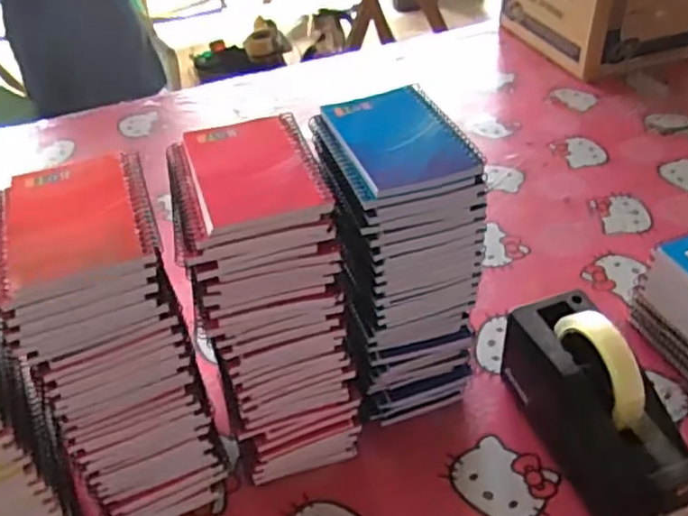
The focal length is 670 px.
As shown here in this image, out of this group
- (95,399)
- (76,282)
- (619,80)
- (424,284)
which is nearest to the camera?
(76,282)

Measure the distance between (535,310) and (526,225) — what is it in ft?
0.84

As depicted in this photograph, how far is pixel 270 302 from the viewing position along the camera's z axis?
1.547 ft

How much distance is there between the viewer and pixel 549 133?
0.98 m

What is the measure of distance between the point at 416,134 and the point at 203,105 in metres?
0.70

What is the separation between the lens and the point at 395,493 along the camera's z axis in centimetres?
55.7

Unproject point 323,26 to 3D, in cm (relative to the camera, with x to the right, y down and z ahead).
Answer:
(-7.7, -86.9, 253.7)

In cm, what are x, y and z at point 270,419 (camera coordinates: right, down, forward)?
(-5.8, 12.8, 53.7)

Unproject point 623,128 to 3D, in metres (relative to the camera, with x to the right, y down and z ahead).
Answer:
(0.420, -0.194, 0.990)

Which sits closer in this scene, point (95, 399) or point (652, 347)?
point (95, 399)

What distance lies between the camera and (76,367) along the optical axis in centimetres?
43.7

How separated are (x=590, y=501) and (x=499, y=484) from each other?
0.240 feet

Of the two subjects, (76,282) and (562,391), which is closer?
(76,282)

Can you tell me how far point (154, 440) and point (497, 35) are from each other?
110.7 centimetres

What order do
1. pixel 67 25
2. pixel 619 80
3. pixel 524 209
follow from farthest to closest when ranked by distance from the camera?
pixel 67 25, pixel 619 80, pixel 524 209

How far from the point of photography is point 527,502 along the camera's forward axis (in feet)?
1.78

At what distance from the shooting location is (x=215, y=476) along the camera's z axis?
0.56 m

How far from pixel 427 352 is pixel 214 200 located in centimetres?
23.0

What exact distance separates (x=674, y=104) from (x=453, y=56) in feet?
1.35

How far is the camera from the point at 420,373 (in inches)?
22.91

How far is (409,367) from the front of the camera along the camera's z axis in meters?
0.57

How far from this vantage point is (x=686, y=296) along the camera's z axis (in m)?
0.58

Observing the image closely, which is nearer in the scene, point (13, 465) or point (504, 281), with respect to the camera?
point (13, 465)
